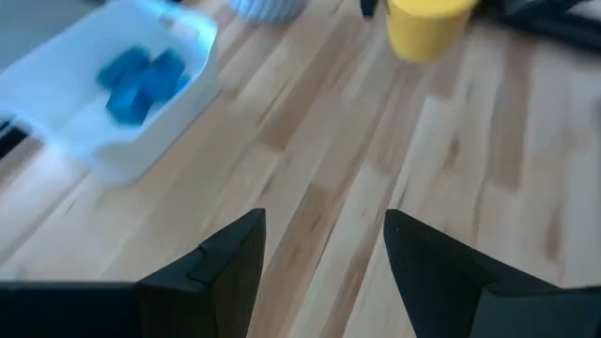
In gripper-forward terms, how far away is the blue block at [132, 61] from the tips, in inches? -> 12.0 in
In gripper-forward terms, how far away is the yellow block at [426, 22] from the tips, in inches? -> 0.4 in
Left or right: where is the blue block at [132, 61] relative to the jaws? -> Left
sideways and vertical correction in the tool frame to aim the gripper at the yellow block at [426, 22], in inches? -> Right by 1.2 in; up by 2.7 in
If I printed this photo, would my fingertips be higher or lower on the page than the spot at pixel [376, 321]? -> Higher
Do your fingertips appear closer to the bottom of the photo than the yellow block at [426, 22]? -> Yes
